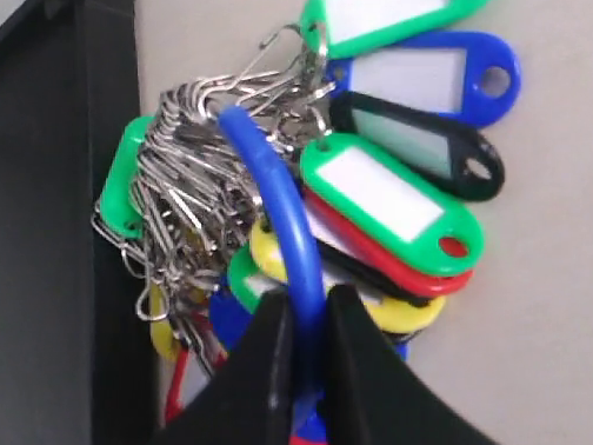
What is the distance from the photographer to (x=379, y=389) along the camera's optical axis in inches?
3.17

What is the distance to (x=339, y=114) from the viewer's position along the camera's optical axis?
15.2cm

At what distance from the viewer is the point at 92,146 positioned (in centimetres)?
20.7

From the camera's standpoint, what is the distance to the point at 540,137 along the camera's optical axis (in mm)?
124

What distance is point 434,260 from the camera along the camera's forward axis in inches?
5.04

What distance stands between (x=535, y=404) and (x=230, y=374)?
0.069m

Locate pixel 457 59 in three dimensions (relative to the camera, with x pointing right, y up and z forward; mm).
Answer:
(39, 39, 137)

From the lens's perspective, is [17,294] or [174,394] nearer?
[174,394]

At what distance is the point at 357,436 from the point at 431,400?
0.042ft

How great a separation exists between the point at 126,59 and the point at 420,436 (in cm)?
20.0

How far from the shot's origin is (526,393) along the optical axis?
12.2 cm

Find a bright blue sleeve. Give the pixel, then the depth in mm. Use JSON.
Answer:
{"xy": [284, 206], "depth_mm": 108}

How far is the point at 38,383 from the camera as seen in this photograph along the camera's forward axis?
0.233m

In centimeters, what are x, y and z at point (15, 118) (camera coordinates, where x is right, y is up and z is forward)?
(-13.3, 5.0, 27.6)

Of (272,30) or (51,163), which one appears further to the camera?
(51,163)

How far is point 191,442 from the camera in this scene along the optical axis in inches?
2.73

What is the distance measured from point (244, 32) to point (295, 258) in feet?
0.369

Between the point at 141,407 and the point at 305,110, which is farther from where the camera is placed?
the point at 141,407
